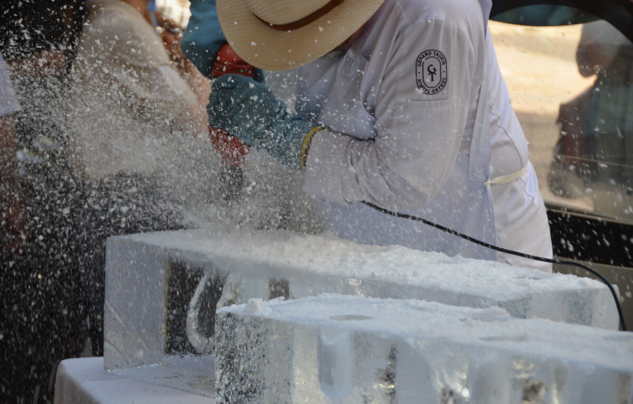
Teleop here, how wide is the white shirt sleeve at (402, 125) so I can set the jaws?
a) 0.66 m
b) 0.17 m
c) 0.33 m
b

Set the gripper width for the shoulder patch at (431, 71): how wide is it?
0.05 m

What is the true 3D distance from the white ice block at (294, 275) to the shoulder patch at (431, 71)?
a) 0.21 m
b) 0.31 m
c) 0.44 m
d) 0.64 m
c

